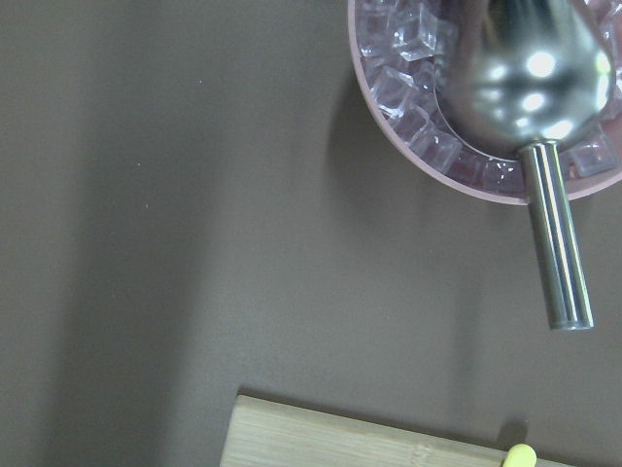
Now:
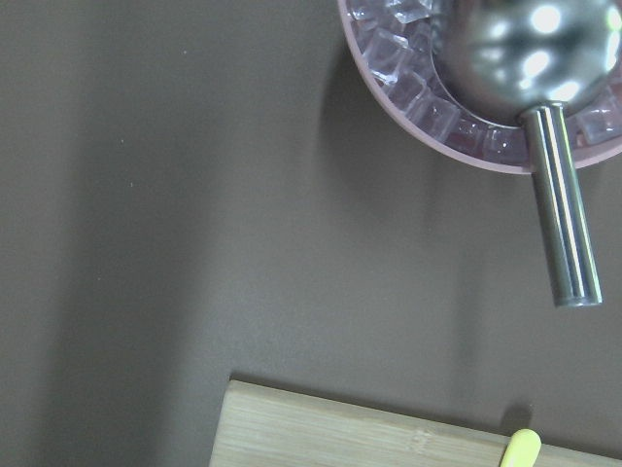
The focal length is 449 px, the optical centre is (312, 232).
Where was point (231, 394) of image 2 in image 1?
[239, 409]
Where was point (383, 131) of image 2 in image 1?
[387, 158]
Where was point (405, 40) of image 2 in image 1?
[410, 77]
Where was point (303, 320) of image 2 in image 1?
[309, 337]
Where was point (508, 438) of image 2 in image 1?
[505, 453]
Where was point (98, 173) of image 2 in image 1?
[115, 195]
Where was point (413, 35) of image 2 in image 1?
[418, 73]
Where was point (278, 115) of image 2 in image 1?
[288, 142]
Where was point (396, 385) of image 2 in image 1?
[397, 401]
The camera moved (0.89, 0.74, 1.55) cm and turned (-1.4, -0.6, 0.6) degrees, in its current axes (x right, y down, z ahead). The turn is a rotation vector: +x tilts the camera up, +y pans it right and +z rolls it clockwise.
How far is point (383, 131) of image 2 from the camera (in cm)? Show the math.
In image 1: (387, 158)
Lens distortion: small
Corrected for the turn = (387, 158) rotated by (1.4, 0.6, -0.6) degrees = (391, 146)
Parallax in y = 146 - 131 = 15 px
Pixels from centre = 146 - 232 = -86 px
Depth = (focal length * move down - pixels from centre * move ahead) / parallax = (449 * 0.74 - (-86) * 1.55) / 15 = (332.26 - (-133.3)) / 15 = 465.56 / 15 = 31.0 cm
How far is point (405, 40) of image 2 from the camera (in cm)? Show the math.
In image 1: (410, 77)
Lens distortion: small
Corrected for the turn = (410, 77) rotated by (1.4, 0.6, -0.6) degrees = (414, 63)
Parallax in y = 63 - 40 = 23 px
Pixels from centre = 63 - 232 = -169 px
Depth = (focal length * move down - pixels from centre * move ahead) / parallax = (449 * 0.74 - (-169) * 1.55) / 23 = (332.26 - (-261.95)) / 23 = 594.21 / 23 = 25.8 cm
